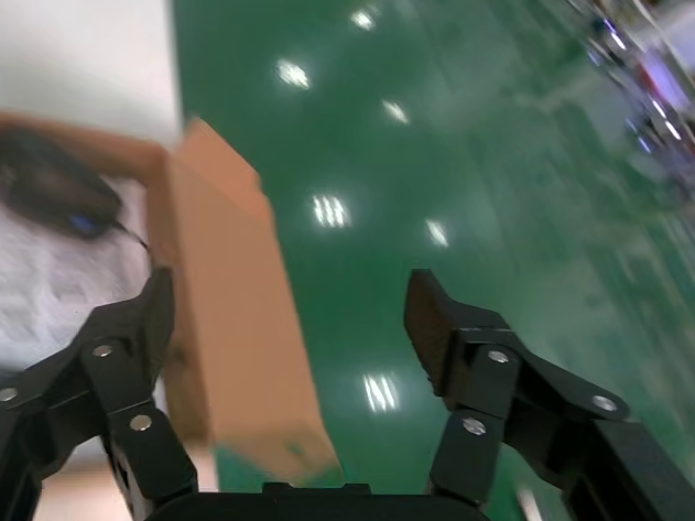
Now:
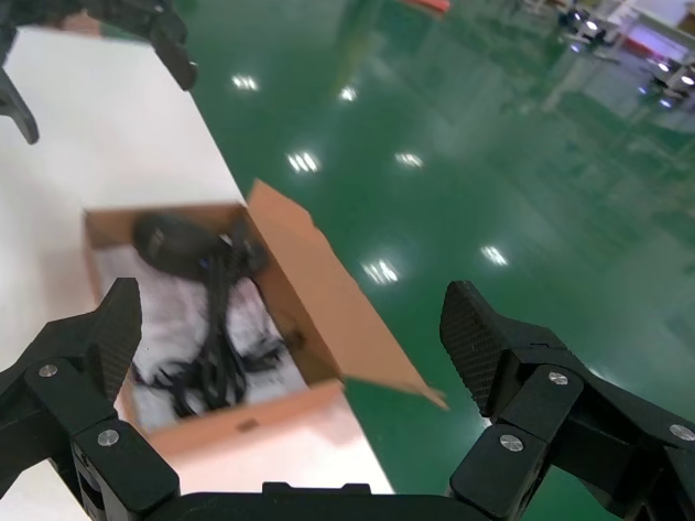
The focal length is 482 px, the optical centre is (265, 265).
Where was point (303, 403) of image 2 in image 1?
hidden
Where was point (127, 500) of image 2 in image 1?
on the gripper
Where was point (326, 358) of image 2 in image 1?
[198, 404]
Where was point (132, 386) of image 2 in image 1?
out of view
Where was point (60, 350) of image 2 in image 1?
on the gripper
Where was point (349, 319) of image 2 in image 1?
[254, 347]
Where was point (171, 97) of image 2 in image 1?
out of view
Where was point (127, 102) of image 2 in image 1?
out of view
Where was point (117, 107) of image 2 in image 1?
out of view
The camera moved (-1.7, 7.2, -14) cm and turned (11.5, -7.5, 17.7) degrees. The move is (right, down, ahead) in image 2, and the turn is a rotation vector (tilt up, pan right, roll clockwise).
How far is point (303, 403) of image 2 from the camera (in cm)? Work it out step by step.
Match in image 1: hidden, so can't triangulate
Estimated depth ≈ 40.5 cm
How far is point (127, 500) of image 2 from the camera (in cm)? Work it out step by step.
Match in image 1: it moves with the camera, so can't triangulate
Estimated depth ≈ 7.0 cm
